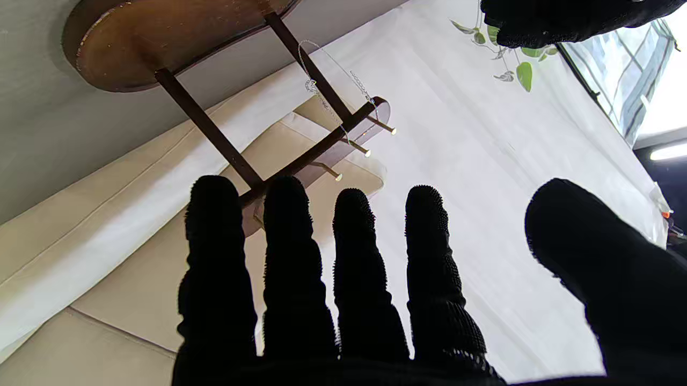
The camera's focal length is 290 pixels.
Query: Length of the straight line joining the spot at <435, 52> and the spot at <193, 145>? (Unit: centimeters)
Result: 57.8 cm.
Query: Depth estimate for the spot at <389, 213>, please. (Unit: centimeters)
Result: 54.7 cm.
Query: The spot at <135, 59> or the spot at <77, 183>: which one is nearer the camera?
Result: The spot at <135, 59>.
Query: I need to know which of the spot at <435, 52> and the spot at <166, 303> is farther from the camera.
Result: The spot at <435, 52>.
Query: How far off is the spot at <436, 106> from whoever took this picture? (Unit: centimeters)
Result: 66.1 cm.
